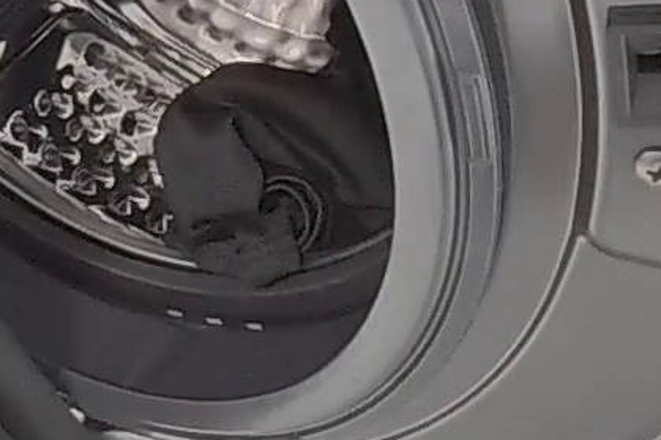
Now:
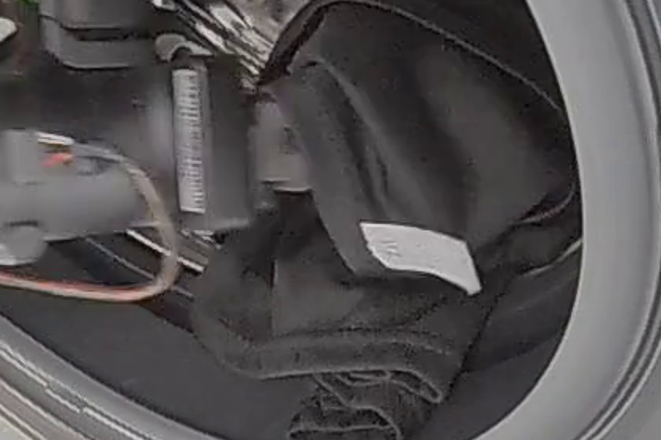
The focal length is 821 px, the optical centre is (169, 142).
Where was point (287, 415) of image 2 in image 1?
[179, 366]
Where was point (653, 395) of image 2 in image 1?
[473, 306]
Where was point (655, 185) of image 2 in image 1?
[443, 109]
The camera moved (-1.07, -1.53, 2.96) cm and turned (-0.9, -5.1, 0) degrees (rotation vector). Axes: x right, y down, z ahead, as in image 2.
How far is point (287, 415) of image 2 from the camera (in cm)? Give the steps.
In image 1: (179, 366)
Lens distortion: too large to triangulate
Depth: about 28.8 cm
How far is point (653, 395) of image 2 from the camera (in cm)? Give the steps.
In image 1: (473, 306)
Lens distortion: too large to triangulate
Depth: about 14.7 cm
